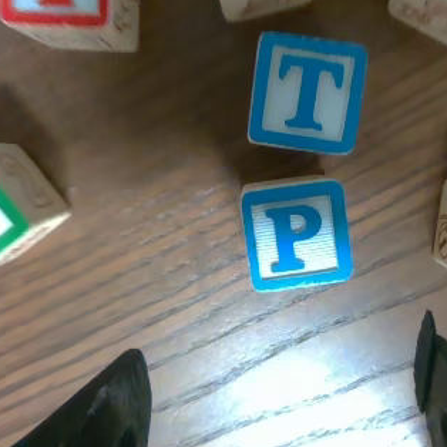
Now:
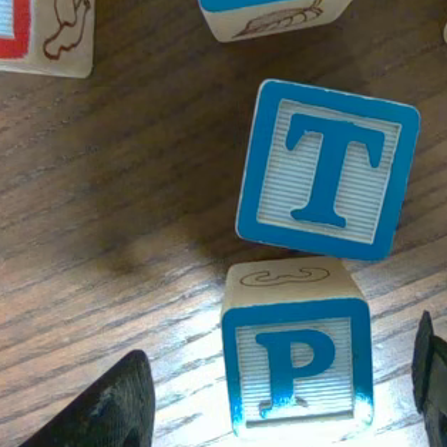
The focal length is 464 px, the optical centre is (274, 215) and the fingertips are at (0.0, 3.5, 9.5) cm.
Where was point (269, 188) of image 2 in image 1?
[269, 106]
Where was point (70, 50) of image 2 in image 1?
[127, 27]
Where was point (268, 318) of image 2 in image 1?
[273, 198]
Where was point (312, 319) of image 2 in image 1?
[304, 197]
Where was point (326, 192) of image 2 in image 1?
[307, 107]
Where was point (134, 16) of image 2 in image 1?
[167, 9]
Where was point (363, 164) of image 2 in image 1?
[331, 86]
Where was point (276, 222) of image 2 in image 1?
[275, 129]
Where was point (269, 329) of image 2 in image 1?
[274, 206]
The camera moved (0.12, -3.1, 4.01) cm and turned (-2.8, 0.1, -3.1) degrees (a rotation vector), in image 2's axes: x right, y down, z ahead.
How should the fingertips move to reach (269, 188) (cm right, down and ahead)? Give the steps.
Match in image 1: (269, 106)
Lens distortion: small
With the camera's turn undone = (269, 106) rotated by (2.8, -0.1, 3.1) degrees = (275, 82)
Shift in y = 82 - 188 = -106 px
Pixels from centre = 82 - 215 = -133 px
Depth = (focal length × move down - pixels from centre × move ahead) / shift = (464 × (-3.1) - (-133) × 4.01) / (-106) = (-1438.4 - (-533.33)) / (-106) = -905.07 / (-106) = 8.5 cm
Right of the camera = (x - centre x) × depth / focal length = (269 - 274) × 8.5 / 464 = -0.1 cm
Down from the camera = (y - centre y) × depth / focal length = (188 - 215) × 8.5 / 464 = -0.5 cm
Offset = (right, down, depth) - fingertips = (-0.1, -0.5, 8.5) - (0.0, 3.5, 9.5) = (-0.1, -4.0, -1.0) cm
Is that point where the fingertips would close? no
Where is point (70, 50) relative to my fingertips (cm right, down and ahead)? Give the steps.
Match in image 1: (127, 27)
Lens distortion: small
With the camera's turn undone = (127, 27) rotated by (2.8, -0.1, 3.1) degrees = (134, -8)
Shift in x = 134 - 70 = 64 px
Pixels from centre = 134 - 274 = -140 px
Depth = (focal length × move right - pixels from centre × move ahead) / shift = (464 × 0.12 - (-140) × 4.01) / 64 = (55.68 - (-561.4)) / 64 = 617.08 / 64 = 9.6 cm
Right of the camera = (x - centre x) × depth / focal length = (70 - 274) × 9.6 / 464 = -4.2 cm
Down from the camera = (y - centre y) × depth / focal length = (50 - 215) × 9.6 / 464 = -3.4 cm
Offset = (right, down, depth) - fingertips = (-4.2, -3.4, 9.6) - (0.0, 3.5, 9.5) = (-4.2, -6.9, 0.1) cm
Is that point where the fingertips would close? no
